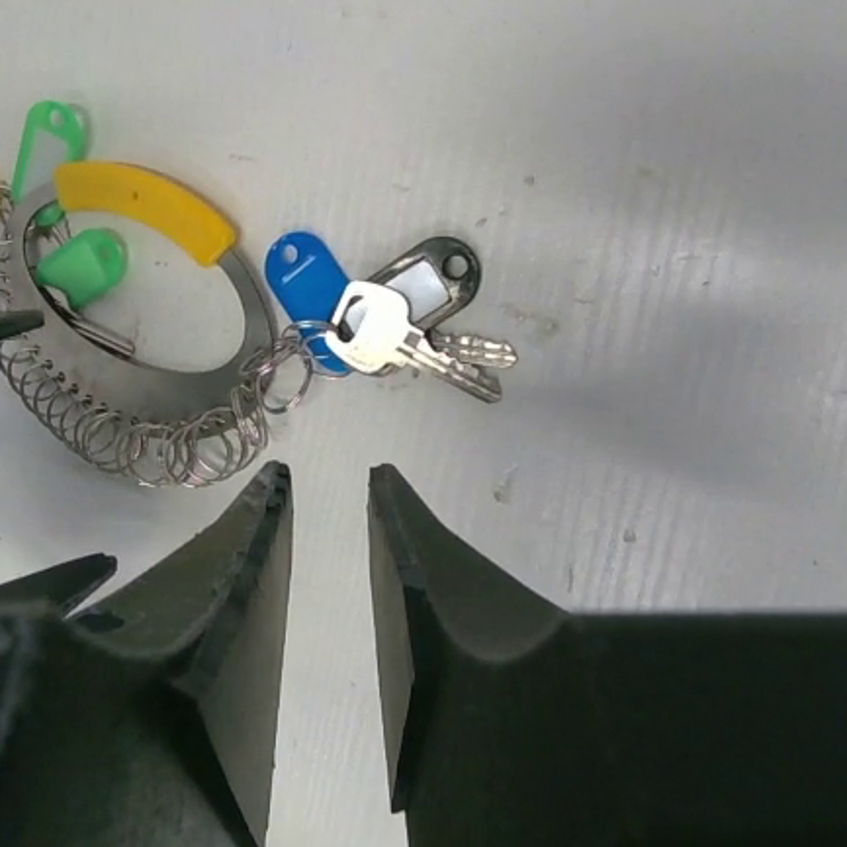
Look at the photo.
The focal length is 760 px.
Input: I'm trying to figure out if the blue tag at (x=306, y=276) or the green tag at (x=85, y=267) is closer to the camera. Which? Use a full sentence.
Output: Between the green tag at (x=85, y=267) and the blue tag at (x=306, y=276), the nearer to the camera turns out to be the blue tag.
